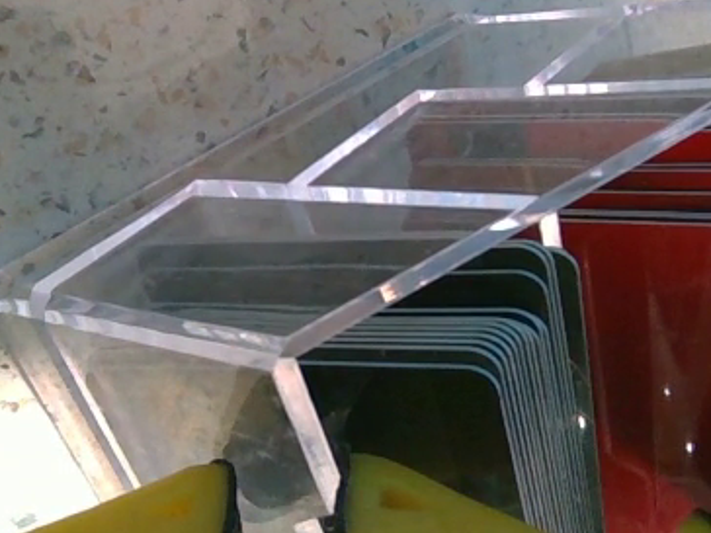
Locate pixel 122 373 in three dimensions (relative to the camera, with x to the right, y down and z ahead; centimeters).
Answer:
(-2.9, 1.3, 9.3)

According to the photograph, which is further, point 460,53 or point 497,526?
point 460,53

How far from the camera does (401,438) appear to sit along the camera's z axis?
89 millimetres

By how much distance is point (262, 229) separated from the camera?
99mm

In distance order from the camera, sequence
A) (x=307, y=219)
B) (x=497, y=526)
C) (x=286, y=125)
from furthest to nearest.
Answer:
(x=286, y=125) > (x=307, y=219) > (x=497, y=526)

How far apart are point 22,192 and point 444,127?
0.059m

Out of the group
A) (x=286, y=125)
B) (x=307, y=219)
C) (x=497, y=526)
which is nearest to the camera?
(x=497, y=526)

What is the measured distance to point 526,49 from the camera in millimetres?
127

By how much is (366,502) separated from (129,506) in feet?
0.078

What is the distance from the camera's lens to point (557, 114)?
10.3 centimetres

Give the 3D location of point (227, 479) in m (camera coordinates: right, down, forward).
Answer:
(-0.014, 0.023, 0.083)

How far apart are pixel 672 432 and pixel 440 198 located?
0.163 feet

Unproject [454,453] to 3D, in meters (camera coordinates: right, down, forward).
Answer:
(0.011, 0.021, 0.088)

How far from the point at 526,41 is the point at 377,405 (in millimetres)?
73

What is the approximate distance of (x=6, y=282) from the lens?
0.099 metres

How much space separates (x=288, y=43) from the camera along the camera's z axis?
11.7 centimetres

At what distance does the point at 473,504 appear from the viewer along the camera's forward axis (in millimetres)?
80

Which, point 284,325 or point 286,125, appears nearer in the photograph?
point 284,325

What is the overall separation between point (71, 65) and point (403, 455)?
0.065 m

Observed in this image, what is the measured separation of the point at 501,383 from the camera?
0.265 feet

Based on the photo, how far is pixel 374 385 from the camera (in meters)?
0.085

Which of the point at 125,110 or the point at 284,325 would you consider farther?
the point at 125,110

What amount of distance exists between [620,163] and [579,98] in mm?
20
